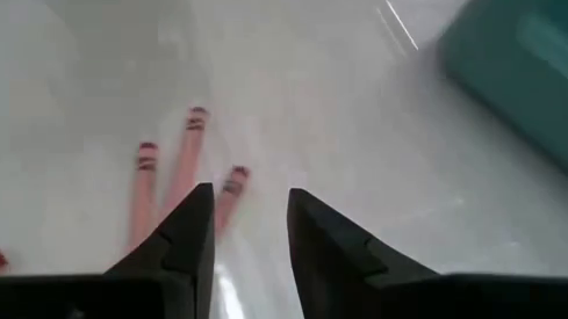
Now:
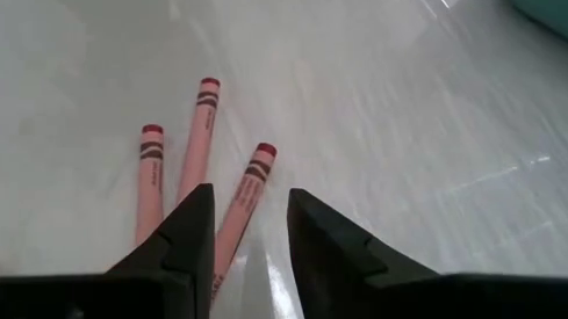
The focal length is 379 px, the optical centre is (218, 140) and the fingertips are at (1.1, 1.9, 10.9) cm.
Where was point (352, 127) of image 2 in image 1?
[315, 157]
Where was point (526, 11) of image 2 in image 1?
[461, 79]
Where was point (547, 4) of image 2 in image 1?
[475, 77]
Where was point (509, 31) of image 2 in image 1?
[449, 94]
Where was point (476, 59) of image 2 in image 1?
[422, 113]
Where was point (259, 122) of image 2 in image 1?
[236, 148]
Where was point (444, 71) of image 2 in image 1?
[395, 119]
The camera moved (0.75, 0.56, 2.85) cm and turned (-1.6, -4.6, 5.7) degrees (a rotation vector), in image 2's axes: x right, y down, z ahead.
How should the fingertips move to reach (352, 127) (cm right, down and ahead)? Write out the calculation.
Match in image 1: (315, 157)
Lens distortion: small
Without the rotation = (315, 157) rotated by (1.6, 4.6, -5.7) degrees = (349, 135)
Disparity in y = 135 - 127 = 8 px, too small to triangulate
Depth by eye ≈ 16.6 cm
Right of the camera = (x - centre x) × depth / focal length = (352 - 218) × 16.6 / 379 = 5.9 cm
Down from the camera = (y - centre y) × depth / focal length = (127 - 140) × 16.6 / 379 = -0.6 cm
Offset = (right, down, depth) - fingertips = (5.9, -0.6, 16.6) - (1.1, 1.9, 10.9) = (4.8, -2.5, 5.7) cm
If I closed now, would that point be between the fingertips? no
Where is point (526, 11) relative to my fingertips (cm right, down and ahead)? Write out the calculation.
Match in image 1: (461, 79)
Lens distortion: small
Without the rotation = (461, 79) rotated by (1.6, 4.6, -5.7) degrees = (500, 37)
Disparity in x = 500 - 526 = -26 px
Pixels from centre = 500 - 218 = 282 px
Depth = (focal length × move right - pixels from centre × move ahead) / disparity = (379 × 0.75 - 282 × 2.85) / (-26) = (284.25 - 803.7) / (-26) = -519.45 / (-26) = 20.0 cm
Right of the camera ≈ 16.5 cm
Down from the camera ≈ -6.9 cm
Offset = (right, down, depth) - fingertips = (16.5, -6.9, 20.0) - (1.1, 1.9, 10.9) = (15.4, -8.8, 9.1) cm
If I closed now, would that point be between the fingertips? no
